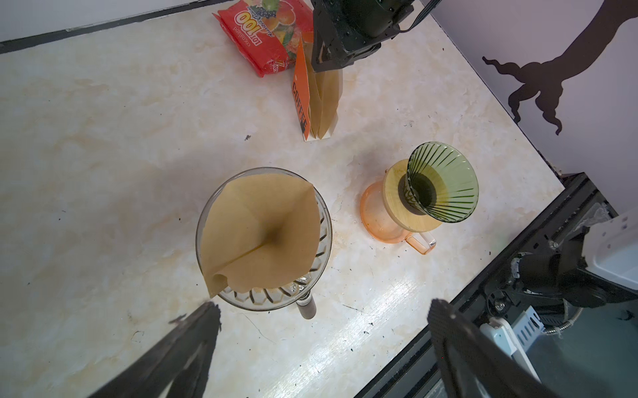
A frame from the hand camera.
* **sideways alignment to the orange carafe at pixel (376, 213):** right by 0.087 m
* **tool tip to the brown coffee filter at pixel (263, 228):** 0.153 m
* **the green dripper at pixel (446, 183) lateral displacement:** right by 0.173 m
